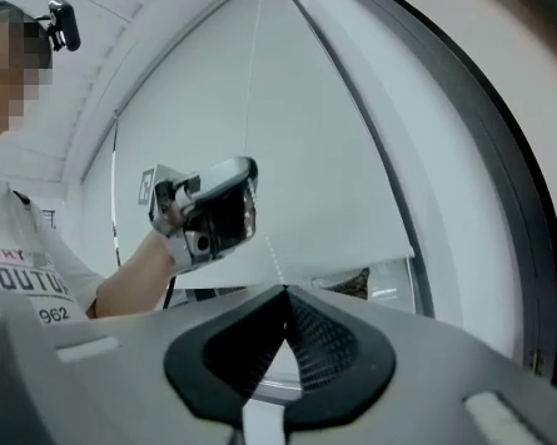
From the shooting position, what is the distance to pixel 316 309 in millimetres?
81

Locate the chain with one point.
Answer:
[249,128]

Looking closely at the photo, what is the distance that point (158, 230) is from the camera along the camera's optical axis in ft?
0.71

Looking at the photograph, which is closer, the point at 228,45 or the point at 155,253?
the point at 155,253

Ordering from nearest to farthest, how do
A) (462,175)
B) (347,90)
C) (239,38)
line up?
(462,175), (347,90), (239,38)

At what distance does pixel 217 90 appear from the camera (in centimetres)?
67.0

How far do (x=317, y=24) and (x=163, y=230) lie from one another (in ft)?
2.76

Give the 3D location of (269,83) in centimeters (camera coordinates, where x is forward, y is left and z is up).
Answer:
(54.7, 3.5, 48.1)

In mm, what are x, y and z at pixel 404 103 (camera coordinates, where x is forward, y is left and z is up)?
(222, -198, 181)

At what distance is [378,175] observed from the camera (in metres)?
0.41

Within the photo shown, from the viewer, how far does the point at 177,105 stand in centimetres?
81.3

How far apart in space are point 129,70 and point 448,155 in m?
2.02

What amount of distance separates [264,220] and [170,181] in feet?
1.19

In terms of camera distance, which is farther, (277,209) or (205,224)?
(277,209)

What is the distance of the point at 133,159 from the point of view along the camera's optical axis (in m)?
1.06

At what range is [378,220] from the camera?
16.41 inches

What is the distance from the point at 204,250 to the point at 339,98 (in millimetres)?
509

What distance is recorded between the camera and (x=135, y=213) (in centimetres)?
101.2
